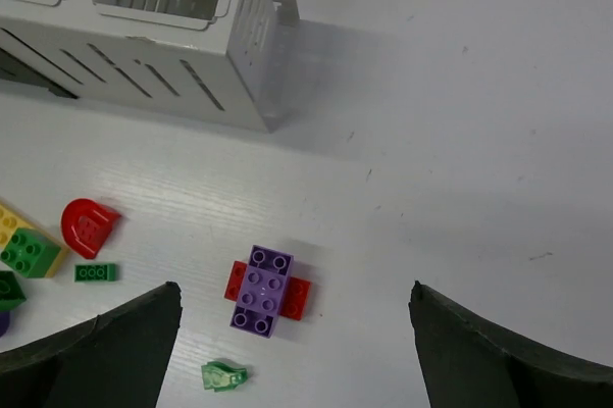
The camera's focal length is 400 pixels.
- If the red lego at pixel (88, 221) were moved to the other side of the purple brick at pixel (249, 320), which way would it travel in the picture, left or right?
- Right
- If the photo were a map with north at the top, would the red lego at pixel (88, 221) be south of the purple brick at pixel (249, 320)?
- No
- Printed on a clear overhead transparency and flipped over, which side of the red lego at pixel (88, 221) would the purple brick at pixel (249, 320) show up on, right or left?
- Left
